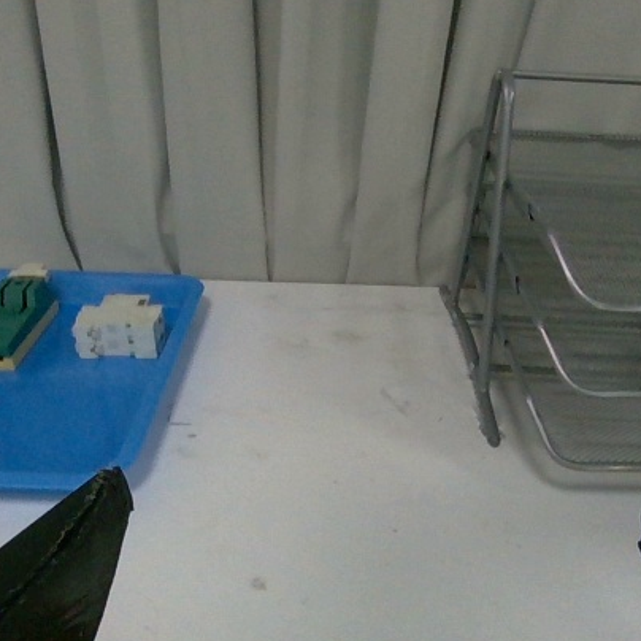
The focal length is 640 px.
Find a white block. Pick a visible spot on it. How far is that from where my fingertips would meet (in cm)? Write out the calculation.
Where the fingertips would meet: pixel (374, 476), depth ≈ 10.2 cm
White block: pixel (116, 329), depth ≈ 59.4 cm
Ahead = object depth - fingertip depth = 59.4 - 10.2 = 49.2 cm
Right of the fingertips ≈ -19.8 cm
Down from the fingertips ≈ -3.4 cm
Total distance = √(ahead² + right² + down²) = √(49.2² + (-19.8)² + (-3.4)²) = 53.1 cm
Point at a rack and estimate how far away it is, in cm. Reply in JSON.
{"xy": [494, 270], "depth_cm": 52.3}
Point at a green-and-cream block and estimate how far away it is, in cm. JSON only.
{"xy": [10, 326], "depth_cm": 60.4}
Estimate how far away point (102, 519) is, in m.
0.089
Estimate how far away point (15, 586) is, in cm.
7.2
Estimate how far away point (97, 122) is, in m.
0.630
